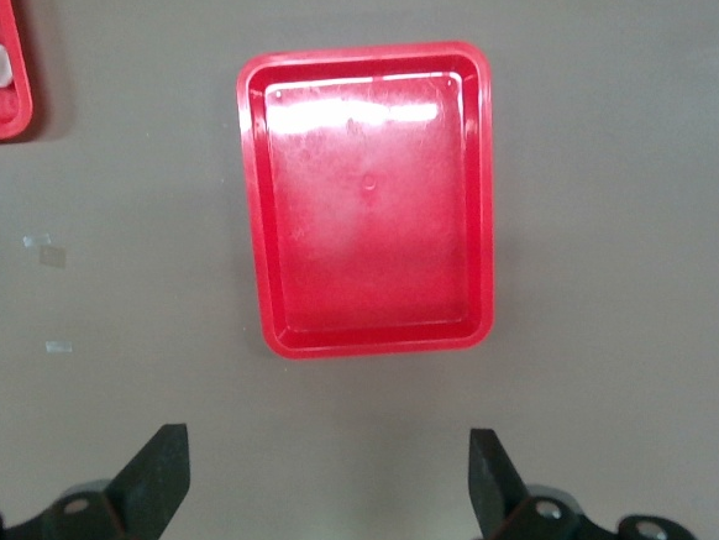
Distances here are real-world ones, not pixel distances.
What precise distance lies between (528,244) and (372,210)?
185 millimetres

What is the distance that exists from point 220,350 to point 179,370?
58mm

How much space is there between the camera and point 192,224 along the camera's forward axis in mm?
548

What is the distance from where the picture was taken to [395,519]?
2.081ft

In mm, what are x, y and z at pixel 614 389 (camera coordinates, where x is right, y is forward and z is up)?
(319, 592, -150)

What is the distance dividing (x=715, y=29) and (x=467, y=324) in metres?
0.414

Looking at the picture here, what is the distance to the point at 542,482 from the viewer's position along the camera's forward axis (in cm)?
62.1

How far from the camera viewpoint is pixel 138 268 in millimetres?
560

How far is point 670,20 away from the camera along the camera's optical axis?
49.8 centimetres

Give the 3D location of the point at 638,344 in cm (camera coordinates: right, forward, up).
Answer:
(34.1, 57.9, -9.1)

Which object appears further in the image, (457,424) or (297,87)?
(457,424)

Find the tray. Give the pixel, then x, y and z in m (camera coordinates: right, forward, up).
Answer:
(368, 213), at (0.010, 0.544, 0.065)

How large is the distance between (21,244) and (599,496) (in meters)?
0.784

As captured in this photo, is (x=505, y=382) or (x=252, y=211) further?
(x=505, y=382)

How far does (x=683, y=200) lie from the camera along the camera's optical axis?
1.772 feet

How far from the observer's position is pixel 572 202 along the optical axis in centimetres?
54.1

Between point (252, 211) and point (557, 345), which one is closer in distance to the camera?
point (252, 211)

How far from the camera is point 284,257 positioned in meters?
0.555
